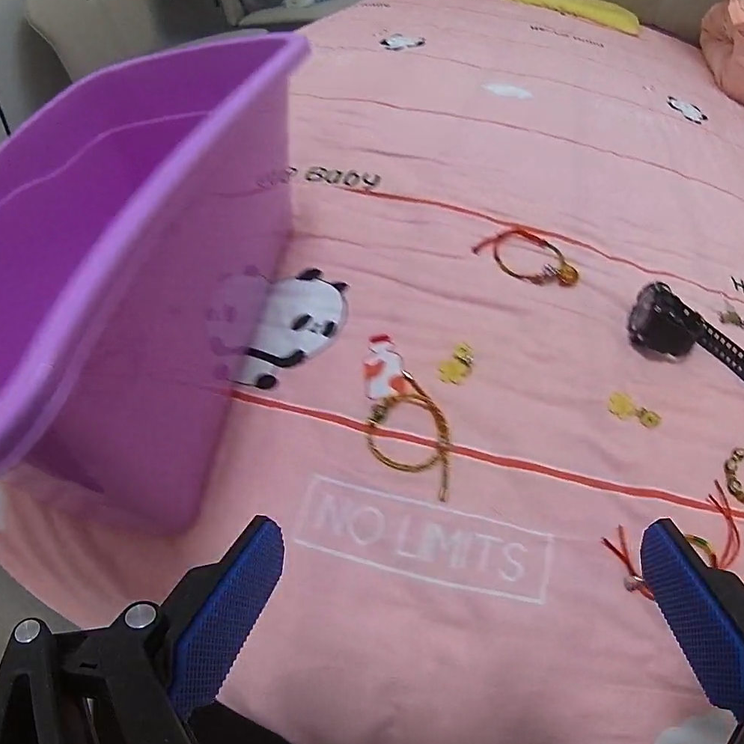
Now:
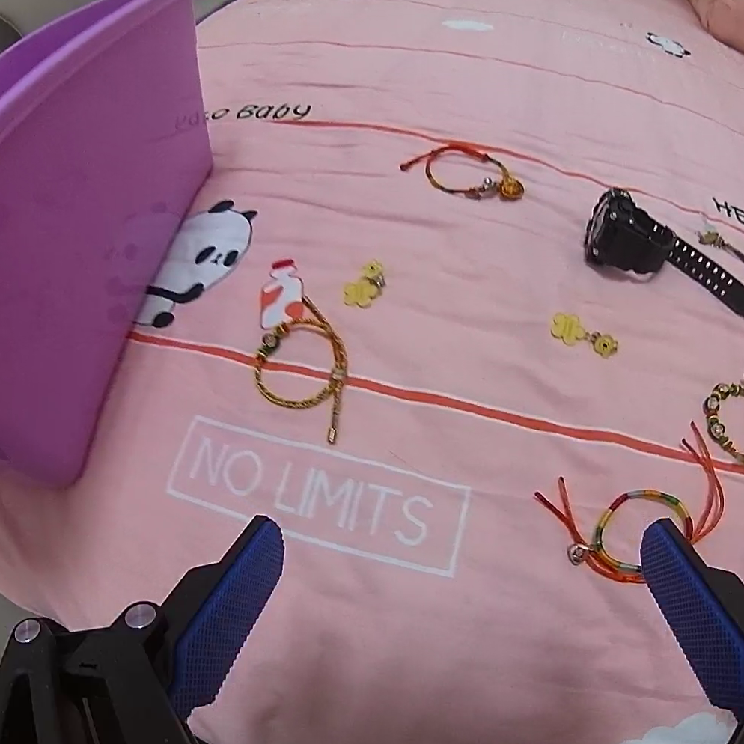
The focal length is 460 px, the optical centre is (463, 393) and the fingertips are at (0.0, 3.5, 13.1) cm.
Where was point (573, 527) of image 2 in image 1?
[629, 564]
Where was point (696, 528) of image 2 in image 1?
[719, 562]
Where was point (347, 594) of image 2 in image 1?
[459, 621]
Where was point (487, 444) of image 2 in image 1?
[564, 500]
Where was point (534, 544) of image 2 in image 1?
[601, 577]
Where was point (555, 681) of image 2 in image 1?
[616, 682]
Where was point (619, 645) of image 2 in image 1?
[663, 653]
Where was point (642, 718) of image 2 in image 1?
[680, 709]
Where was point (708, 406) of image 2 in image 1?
[728, 467]
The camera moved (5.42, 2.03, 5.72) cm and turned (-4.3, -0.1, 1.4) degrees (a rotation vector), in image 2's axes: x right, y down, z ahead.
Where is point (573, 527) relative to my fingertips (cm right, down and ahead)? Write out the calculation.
Same point in image 1: (629, 564)
Lens distortion: too large to triangulate
Depth: about 21.3 cm
Right of the camera: about 5.3 cm
Down from the camera: about 6.5 cm
Offset = (right, down, depth) - fingertips = (5.3, 6.5, 21.3) - (0.0, 3.5, 13.1) = (5.3, 3.0, 8.2) cm
Is that point where the fingertips would close? no
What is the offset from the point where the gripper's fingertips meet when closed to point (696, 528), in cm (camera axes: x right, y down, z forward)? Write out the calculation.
Same point in image 1: (719, 562)
Lens distortion: too large to triangulate
Depth: about 21.3 cm
Right of the camera: about 12.3 cm
Down from the camera: about 7.1 cm
Offset = (right, down, depth) - fingertips = (12.3, 7.1, 21.3) - (0.0, 3.5, 13.1) = (12.3, 3.6, 8.2) cm
Is that point where the fingertips would close? no
